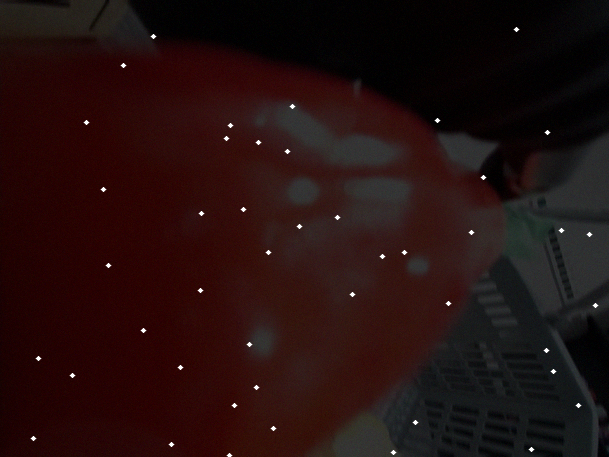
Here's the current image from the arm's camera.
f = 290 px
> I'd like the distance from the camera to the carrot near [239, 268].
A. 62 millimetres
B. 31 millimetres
A.
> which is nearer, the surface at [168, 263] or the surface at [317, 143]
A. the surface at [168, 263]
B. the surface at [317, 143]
A.
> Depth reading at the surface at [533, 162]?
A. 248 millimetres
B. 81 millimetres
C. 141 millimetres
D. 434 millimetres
B.
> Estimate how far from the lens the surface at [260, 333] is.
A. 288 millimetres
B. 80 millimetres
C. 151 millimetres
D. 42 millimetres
B.
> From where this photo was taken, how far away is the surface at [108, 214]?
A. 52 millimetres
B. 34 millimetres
B.
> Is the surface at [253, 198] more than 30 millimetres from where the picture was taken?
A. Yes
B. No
A.
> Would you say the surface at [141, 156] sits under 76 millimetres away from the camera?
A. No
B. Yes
B.
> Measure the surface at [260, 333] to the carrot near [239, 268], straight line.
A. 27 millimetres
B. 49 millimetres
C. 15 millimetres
A.
